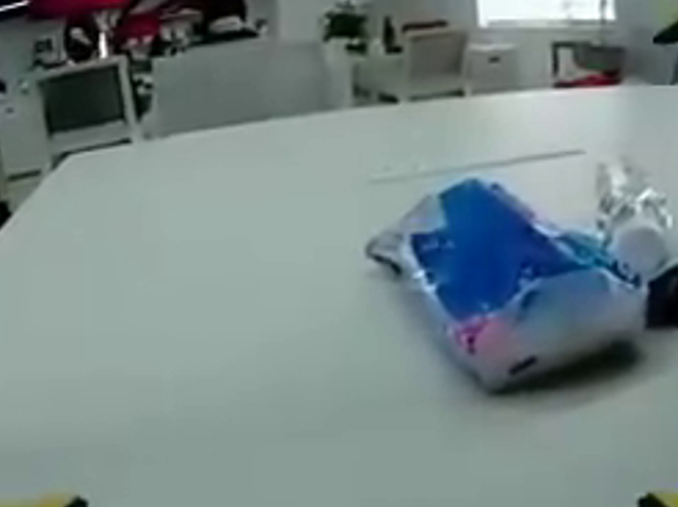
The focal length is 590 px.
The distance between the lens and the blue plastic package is 26.4cm.
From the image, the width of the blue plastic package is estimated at 8.5cm.
